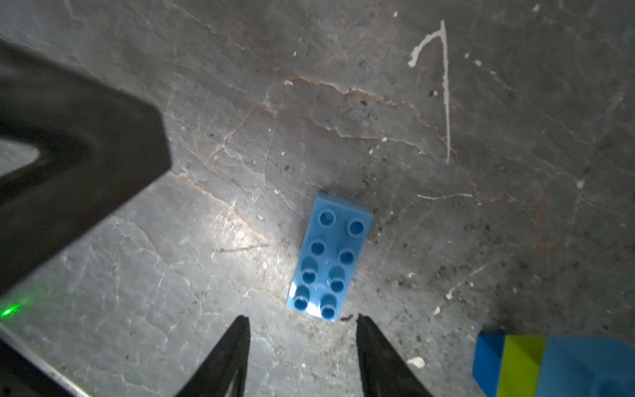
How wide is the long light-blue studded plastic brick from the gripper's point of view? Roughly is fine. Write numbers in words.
one inch
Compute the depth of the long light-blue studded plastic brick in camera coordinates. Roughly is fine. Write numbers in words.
five inches
